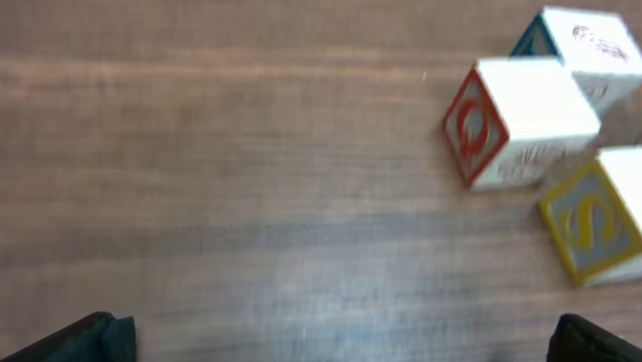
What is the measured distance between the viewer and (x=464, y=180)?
0.14 metres

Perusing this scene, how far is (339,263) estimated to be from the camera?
0.12 meters

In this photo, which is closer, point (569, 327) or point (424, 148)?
point (569, 327)

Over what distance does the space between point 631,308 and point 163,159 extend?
152 mm

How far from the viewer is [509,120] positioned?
11.8 cm

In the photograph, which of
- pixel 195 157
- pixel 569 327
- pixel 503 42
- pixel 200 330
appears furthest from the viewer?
pixel 503 42

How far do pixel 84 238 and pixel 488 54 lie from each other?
0.17 m

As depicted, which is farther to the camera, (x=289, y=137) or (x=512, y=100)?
(x=289, y=137)

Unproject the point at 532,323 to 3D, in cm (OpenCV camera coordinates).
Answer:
(6.1, 4.1, 11.9)

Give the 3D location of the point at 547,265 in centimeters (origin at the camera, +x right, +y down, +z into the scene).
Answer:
(7.1, 2.7, 12.9)

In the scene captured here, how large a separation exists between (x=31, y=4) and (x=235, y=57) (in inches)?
3.22

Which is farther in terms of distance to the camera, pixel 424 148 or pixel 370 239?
pixel 424 148

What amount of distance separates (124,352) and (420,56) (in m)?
0.15

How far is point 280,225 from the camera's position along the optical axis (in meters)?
0.13

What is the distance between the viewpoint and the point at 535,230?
135mm

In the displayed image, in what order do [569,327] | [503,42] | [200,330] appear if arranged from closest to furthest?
1. [569,327]
2. [200,330]
3. [503,42]

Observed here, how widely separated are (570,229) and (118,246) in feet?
0.44

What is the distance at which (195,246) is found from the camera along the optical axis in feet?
0.39

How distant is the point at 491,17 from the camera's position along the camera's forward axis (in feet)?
0.63

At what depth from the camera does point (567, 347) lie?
0.09 m

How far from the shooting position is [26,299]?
108 mm

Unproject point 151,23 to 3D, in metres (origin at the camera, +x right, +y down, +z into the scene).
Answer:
(-0.066, -0.061, 0.164)
